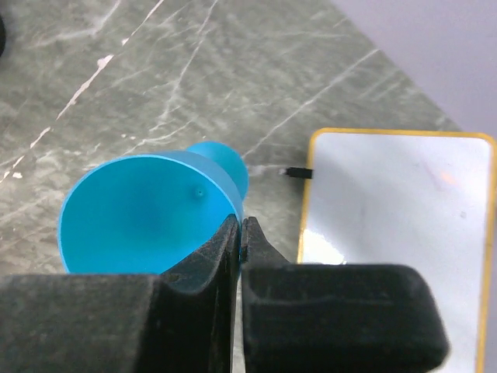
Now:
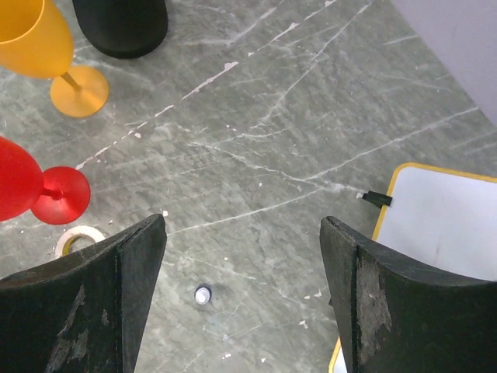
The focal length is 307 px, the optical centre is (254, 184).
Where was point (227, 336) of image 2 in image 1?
hidden
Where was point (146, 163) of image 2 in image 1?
[40, 205]
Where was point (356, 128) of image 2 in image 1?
[264, 101]
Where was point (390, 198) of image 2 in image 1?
[311, 170]
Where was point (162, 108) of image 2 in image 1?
[37, 135]
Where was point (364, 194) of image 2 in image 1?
[286, 169]
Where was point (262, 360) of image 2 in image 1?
hidden
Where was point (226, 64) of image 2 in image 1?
[99, 61]
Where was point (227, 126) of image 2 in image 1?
[123, 135]
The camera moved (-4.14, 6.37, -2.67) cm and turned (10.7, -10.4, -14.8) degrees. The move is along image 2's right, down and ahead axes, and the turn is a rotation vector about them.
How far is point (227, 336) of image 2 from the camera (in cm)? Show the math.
In image 1: hidden, so can't triangulate
Estimated depth ≈ 38.0 cm
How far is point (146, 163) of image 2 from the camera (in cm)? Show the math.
In image 1: (40, 205)
Lens distortion: small
Without the rotation = (40, 205) rotated by (-10.7, 10.4, 14.8) degrees = (106, 214)
Shift in y = 214 − 163 = 51 px
Pixels from centre = 214 − 184 = 30 px
Depth = (focal length × move down − pixels from centre × move ahead) ÷ shift = (307 × 6.37 − 30 × (-2.67)) ÷ 51 = (1955.59 − (-80.1)) ÷ 51 = 2035.69 ÷ 51 = 39.9 cm
